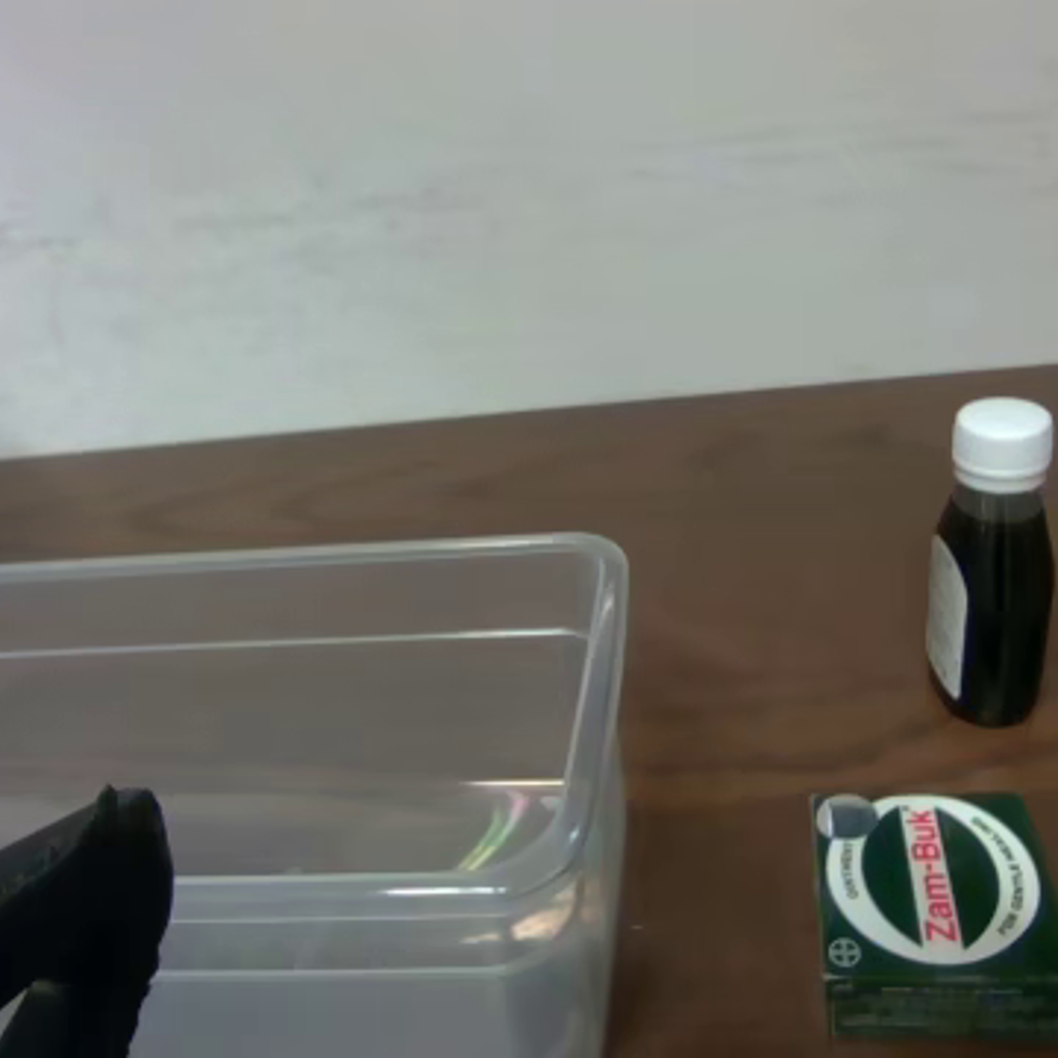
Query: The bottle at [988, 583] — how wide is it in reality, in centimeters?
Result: 3.9 centimeters
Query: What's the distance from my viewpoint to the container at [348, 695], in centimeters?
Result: 33.2 centimeters
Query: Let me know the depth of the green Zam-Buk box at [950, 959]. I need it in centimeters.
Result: 23.7 centimeters
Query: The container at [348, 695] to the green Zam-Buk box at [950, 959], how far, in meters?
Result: 0.209 meters
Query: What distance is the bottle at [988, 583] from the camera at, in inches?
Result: 12.2 inches
